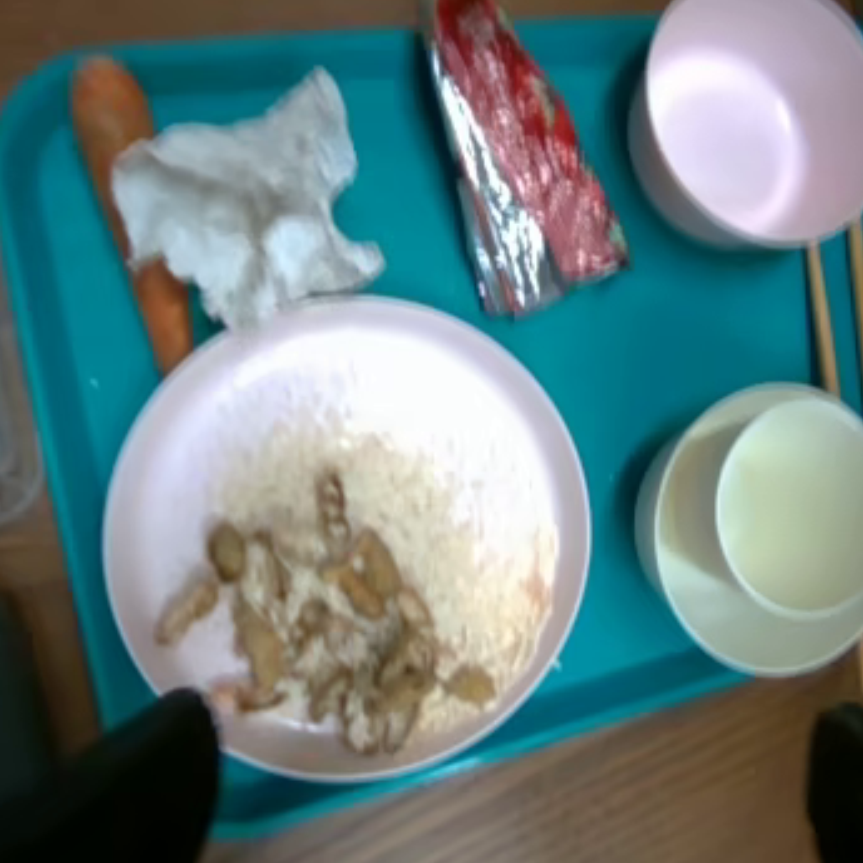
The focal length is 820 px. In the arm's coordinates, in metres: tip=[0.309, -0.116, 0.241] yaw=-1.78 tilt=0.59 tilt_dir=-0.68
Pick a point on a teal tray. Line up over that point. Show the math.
Teal tray: at (691, 329)
Spot straight below the gripper: (341, 565)
Offset right in the picture ≈ 0.160 m
Offset up in the picture ≈ 0.105 m
Picture right, in the arm's axes = (cos(yaw), sin(yaw)) = (cos(-1.78), sin(-1.78)) = (-0.208, -0.978)
Picture up, in the arm's axes = (-sin(yaw), cos(yaw)) = (0.978, -0.208)
Move = offset right × picture right + offset up × picture up = 0.160 × (-0.208, -0.978) + 0.105 × (0.978, -0.208) = (0.069, -0.178) m
Goal = tip + move = (0.309, -0.116) + (0.069, -0.178) = (0.378, -0.294) m
Length of the move = √(0.069² + (-0.178)²) = 0.191 m
Lined up before moving (within 0.02 m)? 0.191 ≥ 0.02, so no
